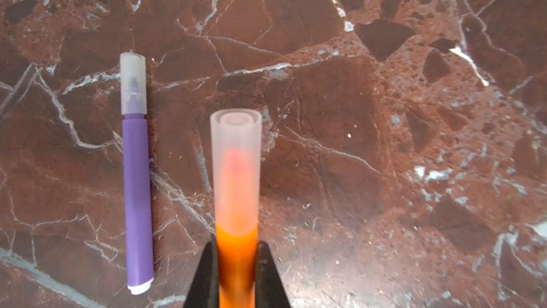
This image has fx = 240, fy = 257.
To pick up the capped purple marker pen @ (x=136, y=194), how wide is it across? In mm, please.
15 mm.
